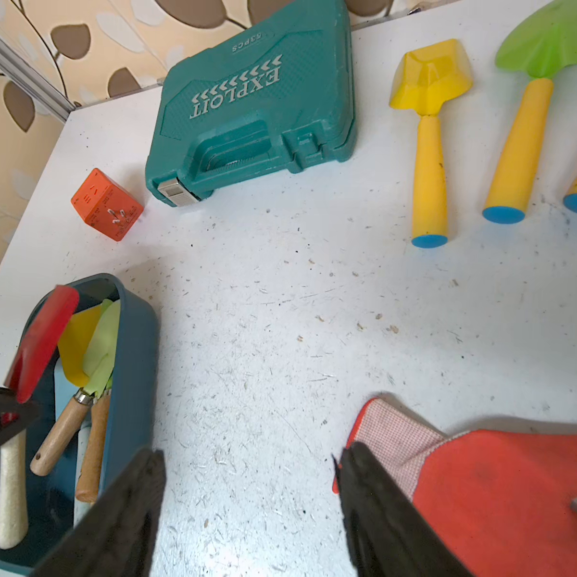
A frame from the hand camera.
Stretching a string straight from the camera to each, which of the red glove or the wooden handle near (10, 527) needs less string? The red glove
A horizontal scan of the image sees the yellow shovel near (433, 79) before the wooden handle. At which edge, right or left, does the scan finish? Left
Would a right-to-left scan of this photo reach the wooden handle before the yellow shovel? No
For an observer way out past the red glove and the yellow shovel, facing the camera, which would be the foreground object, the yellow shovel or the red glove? The yellow shovel
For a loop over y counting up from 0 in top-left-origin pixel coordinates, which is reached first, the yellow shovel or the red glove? The yellow shovel
